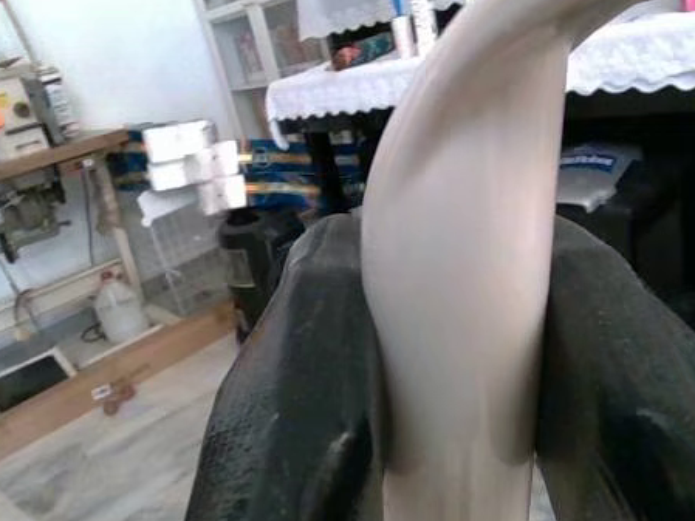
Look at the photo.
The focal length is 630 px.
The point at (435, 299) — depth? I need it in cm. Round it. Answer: about 7 cm
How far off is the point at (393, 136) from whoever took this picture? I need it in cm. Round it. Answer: about 6 cm
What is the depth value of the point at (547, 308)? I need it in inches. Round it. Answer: about 3 in
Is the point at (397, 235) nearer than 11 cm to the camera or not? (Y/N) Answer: Y
